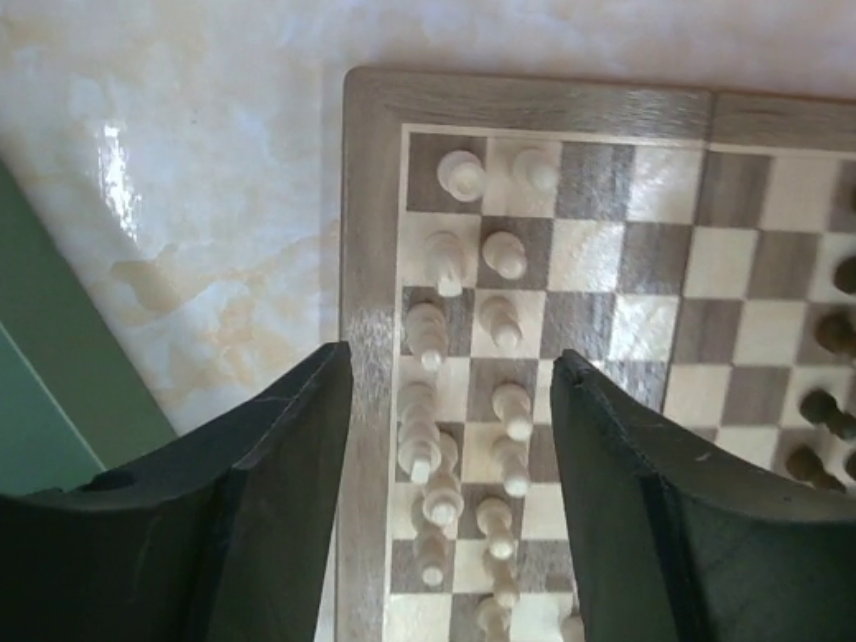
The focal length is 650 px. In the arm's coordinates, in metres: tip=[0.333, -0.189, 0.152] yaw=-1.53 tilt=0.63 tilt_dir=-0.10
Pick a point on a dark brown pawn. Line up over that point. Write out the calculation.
Dark brown pawn: at (835, 333)
Going straight down, the gripper lands at: (421, 262)
Error right in the picture ≈ 0.181 m
Error up in the picture ≈ -0.034 m
Picture right, in the arm's axes = (cos(yaw), sin(yaw)) = (cos(-1.53), sin(-1.53)) = (0.041, -0.999)
Picture up, in the arm's axes = (-sin(yaw), cos(yaw)) = (0.999, 0.041)
Move = error right · picture right + error up · picture up = 0.181 · (0.041, -0.999) + (-0.034) · (0.999, 0.041) = (-0.027, -0.182) m
New position = tip + move = (0.333, -0.189) + (-0.027, -0.182) = (0.306, -0.371) m
Distance to move = √((-0.027)² + (-0.182)²) = 0.184 m
Lined up to begin with (within 0.02 m)? 0.184 ≥ 0.02, so no
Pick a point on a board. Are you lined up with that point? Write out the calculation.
Board: at (685, 251)
Going straight down, the gripper lands at: (421, 262)
Error right in the picture ≈ 0.110 m
Error up in the picture ≈ 0.003 m
Picture right, in the arm's axes = (cos(yaw), sin(yaw)) = (cos(-1.53), sin(-1.53)) = (0.041, -0.999)
Picture up, in the arm's axes = (-sin(yaw), cos(yaw)) = (0.999, 0.041)
Move = error right · picture right + error up · picture up = 0.110 · (0.041, -0.999) + 0.003 · (0.999, 0.041) = (0.008, -0.110) m
New position = tip + move = (0.333, -0.189) + (0.008, -0.110) = (0.341, -0.299) m
Distance to move = √(0.008² + (-0.110)²) = 0.110 m
Lined up (within 0.02 m)? 0.110 ≥ 0.02, so no
